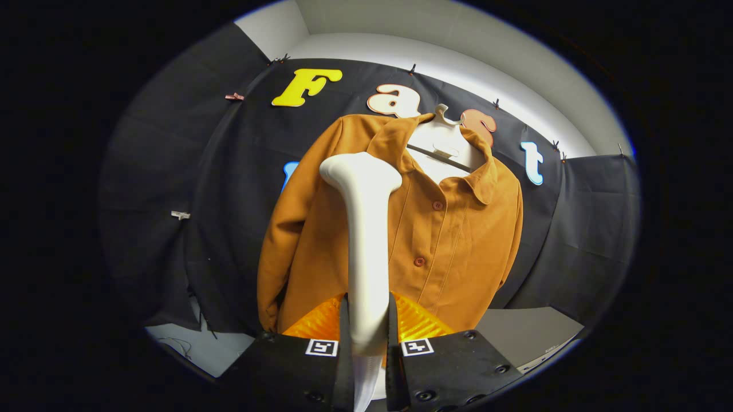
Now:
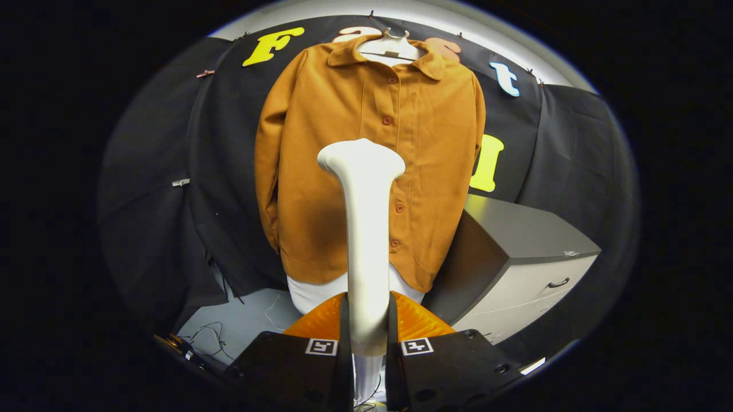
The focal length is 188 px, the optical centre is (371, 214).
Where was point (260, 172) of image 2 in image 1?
[261, 278]
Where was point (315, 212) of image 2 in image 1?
hidden
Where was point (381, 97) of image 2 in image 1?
[419, 227]
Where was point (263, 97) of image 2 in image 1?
[283, 158]
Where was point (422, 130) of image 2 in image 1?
[452, 271]
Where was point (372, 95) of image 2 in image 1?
[409, 223]
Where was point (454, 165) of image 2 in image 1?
[472, 305]
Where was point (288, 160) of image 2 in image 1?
[295, 281]
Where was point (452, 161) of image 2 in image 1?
[472, 301]
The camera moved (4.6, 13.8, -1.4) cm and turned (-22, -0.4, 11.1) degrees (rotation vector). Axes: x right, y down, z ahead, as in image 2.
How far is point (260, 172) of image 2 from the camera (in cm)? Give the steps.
Same point in image 1: (261, 278)
Lens distortion: too large to triangulate
Estimated depth ≈ 30.2 cm
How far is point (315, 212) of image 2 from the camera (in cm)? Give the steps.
Same point in image 1: hidden, so can't triangulate
Estimated depth ≈ 33.0 cm
